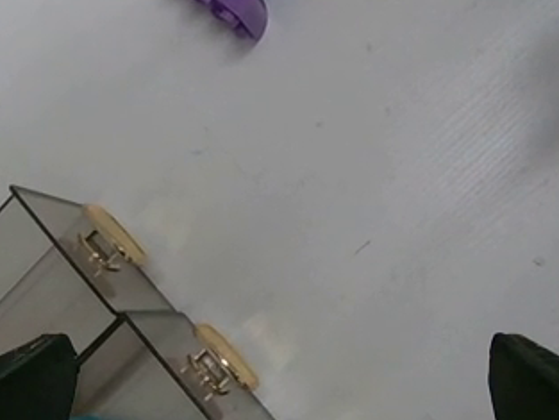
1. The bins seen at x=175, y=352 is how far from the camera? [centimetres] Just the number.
30.2
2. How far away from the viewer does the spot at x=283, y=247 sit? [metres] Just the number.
0.350
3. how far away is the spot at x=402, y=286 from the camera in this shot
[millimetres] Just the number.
332
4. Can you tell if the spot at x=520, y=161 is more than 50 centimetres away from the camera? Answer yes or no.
no
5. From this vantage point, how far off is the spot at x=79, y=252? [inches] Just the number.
12.3
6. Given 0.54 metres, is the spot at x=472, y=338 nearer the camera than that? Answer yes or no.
yes
